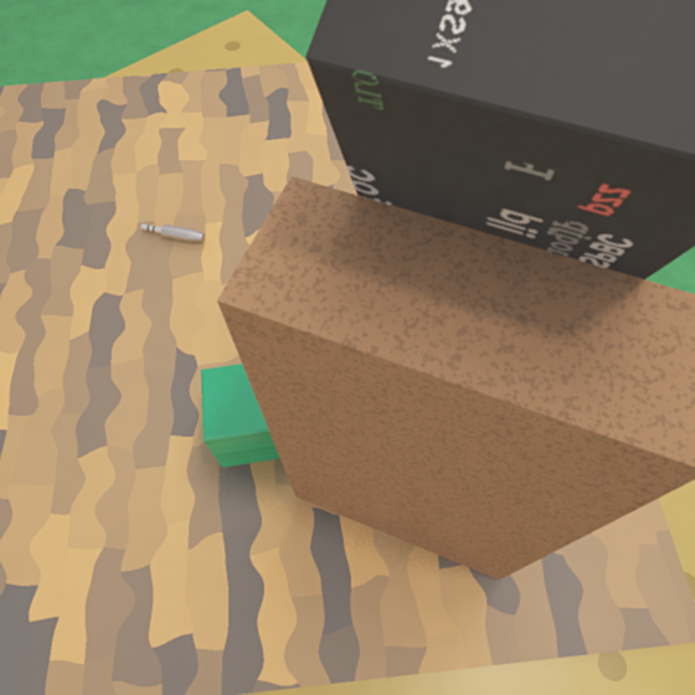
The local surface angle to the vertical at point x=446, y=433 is 0 degrees.
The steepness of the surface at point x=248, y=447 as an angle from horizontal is 90 degrees.
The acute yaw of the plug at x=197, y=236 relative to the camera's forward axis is 75 degrees.
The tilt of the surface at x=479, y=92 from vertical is 67 degrees.
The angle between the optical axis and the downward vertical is 28 degrees.
